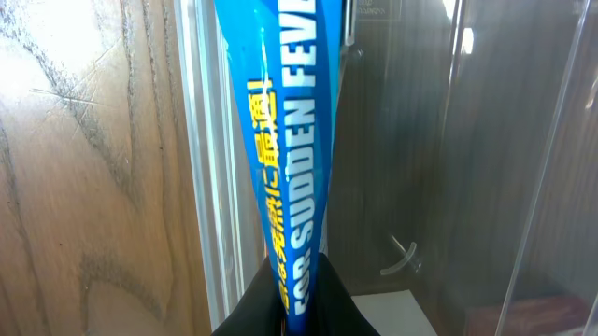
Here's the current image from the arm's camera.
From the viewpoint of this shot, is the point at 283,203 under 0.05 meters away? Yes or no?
No.

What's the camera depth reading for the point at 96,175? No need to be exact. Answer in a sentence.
The point at 96,175 has a depth from the camera of 0.17 meters.

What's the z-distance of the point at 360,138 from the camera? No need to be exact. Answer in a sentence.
The point at 360,138 is at a depth of 0.18 meters.

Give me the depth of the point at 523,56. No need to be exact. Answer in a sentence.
In camera coordinates, the point at 523,56 has a depth of 0.17 meters.

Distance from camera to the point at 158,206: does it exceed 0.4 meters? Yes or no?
No.

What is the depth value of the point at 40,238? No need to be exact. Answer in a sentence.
The distance from the camera to the point at 40,238 comes out to 0.17 meters.

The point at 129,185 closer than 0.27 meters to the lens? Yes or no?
Yes.

